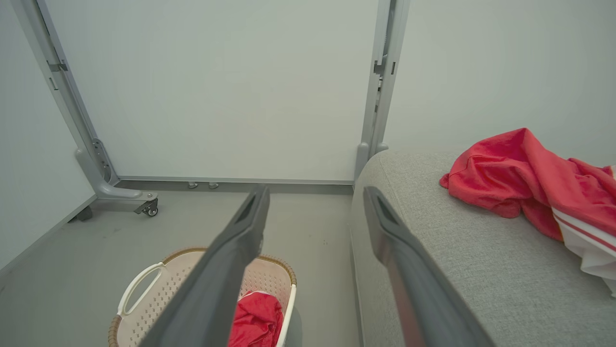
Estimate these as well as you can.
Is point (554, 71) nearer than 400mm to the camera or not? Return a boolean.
false

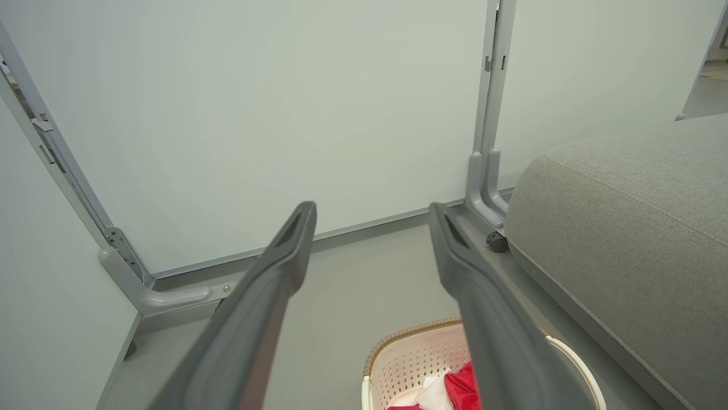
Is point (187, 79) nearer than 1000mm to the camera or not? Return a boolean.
true

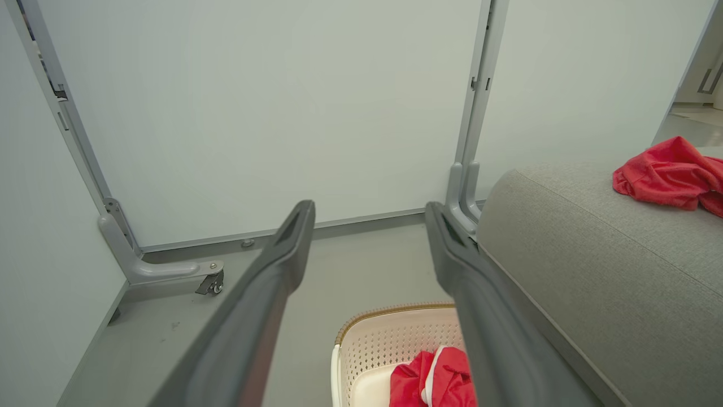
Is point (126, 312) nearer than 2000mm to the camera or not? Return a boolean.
true

